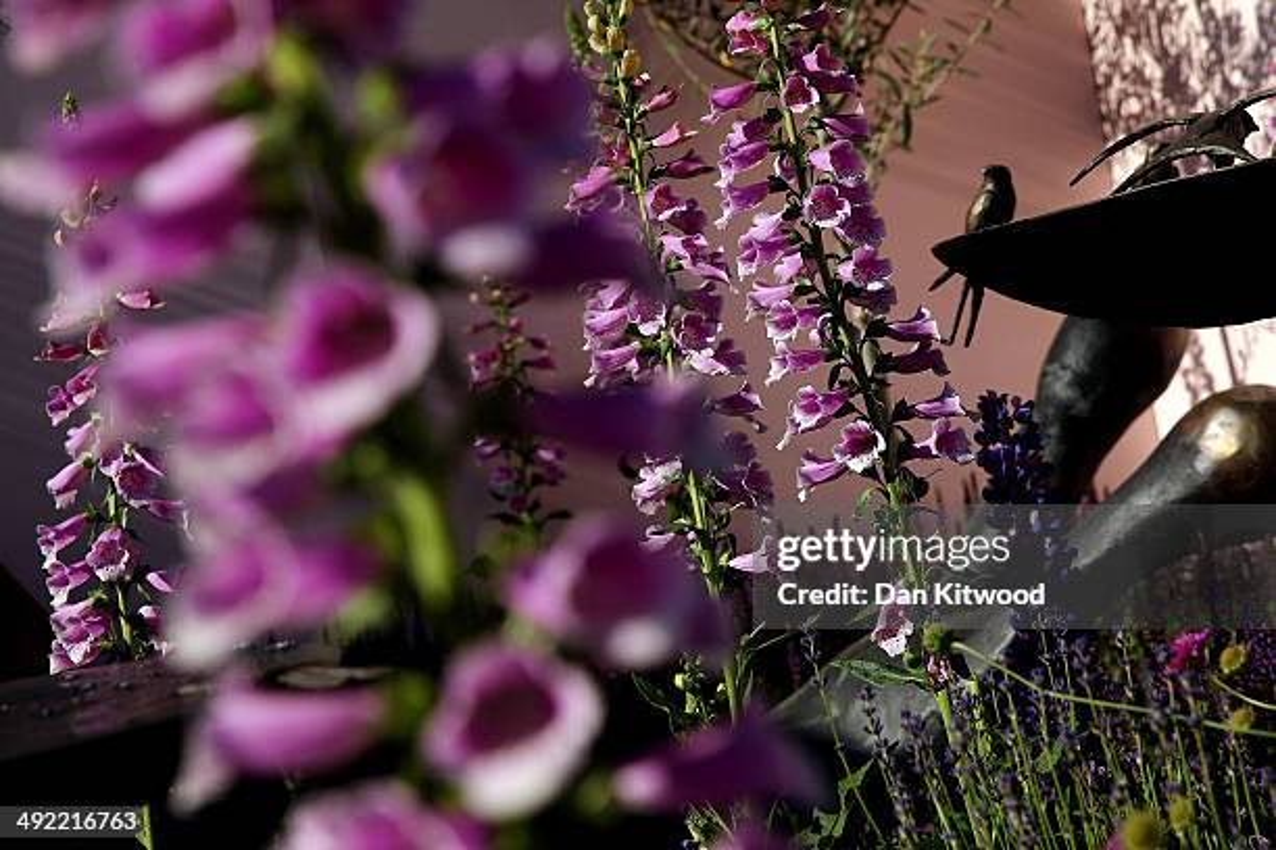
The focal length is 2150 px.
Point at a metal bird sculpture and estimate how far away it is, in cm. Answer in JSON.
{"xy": [976, 219], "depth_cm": 217.1}
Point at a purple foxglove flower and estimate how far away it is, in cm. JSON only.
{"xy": [616, 598], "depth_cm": 44.9}
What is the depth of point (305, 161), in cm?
45.5
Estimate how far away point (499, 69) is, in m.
0.459
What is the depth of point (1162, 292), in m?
1.452
